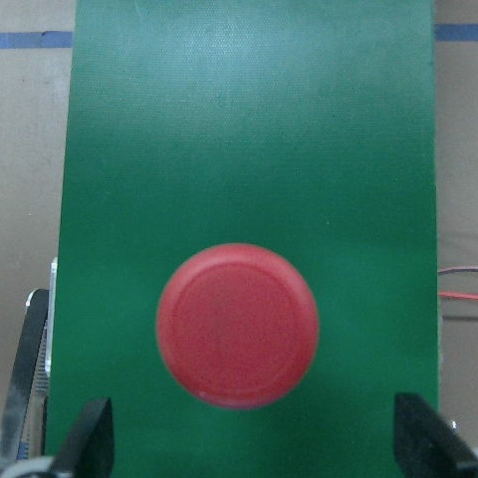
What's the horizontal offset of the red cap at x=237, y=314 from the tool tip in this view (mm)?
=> Left: 5 mm.
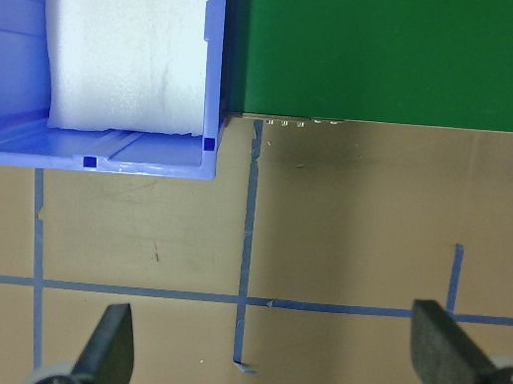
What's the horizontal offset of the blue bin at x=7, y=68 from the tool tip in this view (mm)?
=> Left: 210 mm.
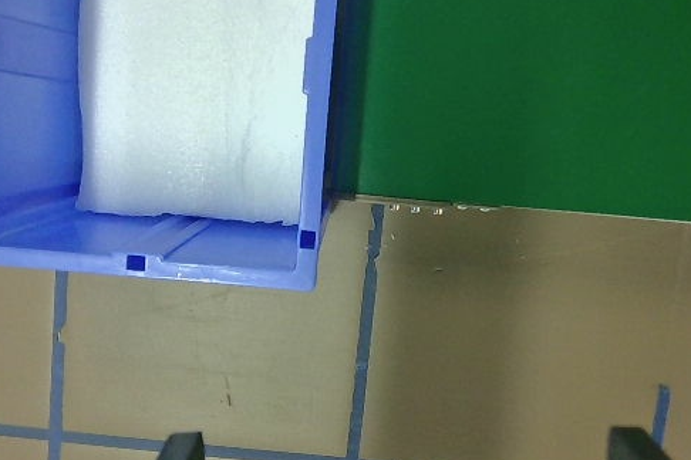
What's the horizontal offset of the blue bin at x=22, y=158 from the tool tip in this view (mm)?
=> Left: 216 mm.
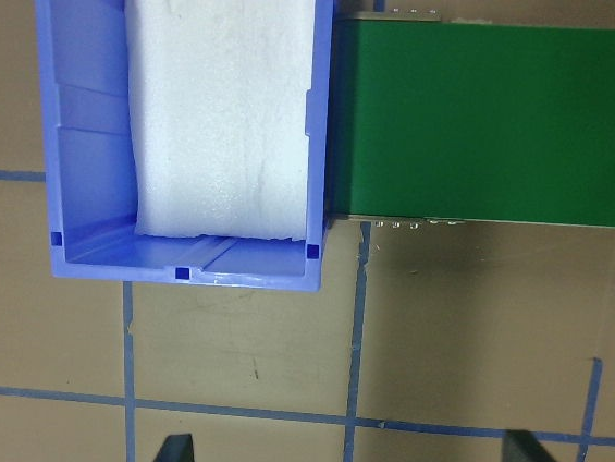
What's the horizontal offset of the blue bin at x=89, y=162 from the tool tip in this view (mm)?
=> Left: 184 mm.
